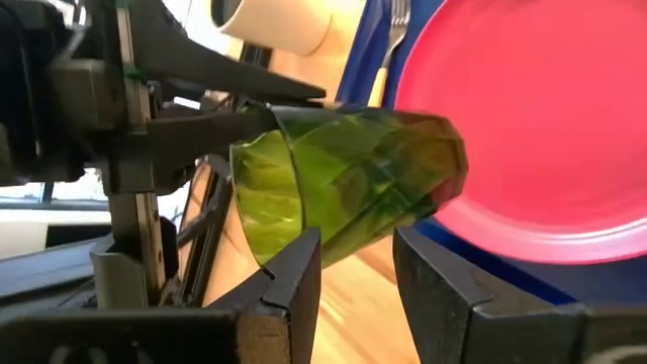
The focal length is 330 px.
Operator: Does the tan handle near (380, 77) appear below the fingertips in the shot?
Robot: No.
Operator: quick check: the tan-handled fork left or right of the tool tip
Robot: Easy: right.
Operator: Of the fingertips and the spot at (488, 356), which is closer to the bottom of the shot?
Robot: The spot at (488, 356) is nearer the bottom of the shot than the fingertips.
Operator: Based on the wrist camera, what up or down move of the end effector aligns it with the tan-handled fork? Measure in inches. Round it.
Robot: Jog 4 inches up.
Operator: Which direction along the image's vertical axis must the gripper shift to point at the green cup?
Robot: Up, in its own frame.
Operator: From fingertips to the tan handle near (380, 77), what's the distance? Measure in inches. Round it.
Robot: 12 inches, roughly.
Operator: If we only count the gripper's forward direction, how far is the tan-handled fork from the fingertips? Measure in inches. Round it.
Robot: About 13 inches along the axis.
